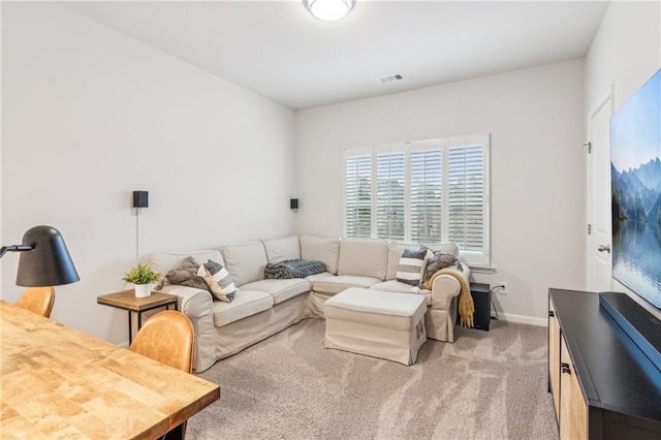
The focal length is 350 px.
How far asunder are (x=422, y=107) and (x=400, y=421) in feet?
11.7

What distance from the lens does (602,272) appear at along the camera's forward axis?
9.09ft

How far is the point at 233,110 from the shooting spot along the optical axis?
4199 millimetres

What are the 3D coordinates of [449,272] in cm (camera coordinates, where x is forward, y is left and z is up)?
(334, -115, -50)

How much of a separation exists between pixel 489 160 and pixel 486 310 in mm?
1688

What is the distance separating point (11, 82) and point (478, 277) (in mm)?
4576

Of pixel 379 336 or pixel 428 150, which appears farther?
pixel 428 150

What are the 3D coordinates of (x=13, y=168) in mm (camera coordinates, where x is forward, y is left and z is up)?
(2383, 2184, 353)

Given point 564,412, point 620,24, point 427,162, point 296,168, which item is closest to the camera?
point 564,412

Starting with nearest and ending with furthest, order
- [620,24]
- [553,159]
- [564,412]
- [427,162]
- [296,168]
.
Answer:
[564,412] < [620,24] < [553,159] < [427,162] < [296,168]

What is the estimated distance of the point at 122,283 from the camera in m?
3.04

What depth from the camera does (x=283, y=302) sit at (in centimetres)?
366

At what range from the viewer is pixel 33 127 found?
248 centimetres

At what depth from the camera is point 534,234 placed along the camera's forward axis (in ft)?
12.4

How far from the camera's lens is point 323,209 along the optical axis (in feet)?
16.8

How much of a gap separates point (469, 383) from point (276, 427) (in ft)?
4.62

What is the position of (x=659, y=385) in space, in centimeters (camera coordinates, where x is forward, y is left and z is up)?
(111, -106, -53)

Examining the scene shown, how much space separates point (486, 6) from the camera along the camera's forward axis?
2.61 metres

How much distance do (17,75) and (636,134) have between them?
376 cm

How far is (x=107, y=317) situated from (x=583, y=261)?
4547mm

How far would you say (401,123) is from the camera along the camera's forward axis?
451 centimetres

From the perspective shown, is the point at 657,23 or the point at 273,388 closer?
the point at 657,23

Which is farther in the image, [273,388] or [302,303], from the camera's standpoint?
[302,303]
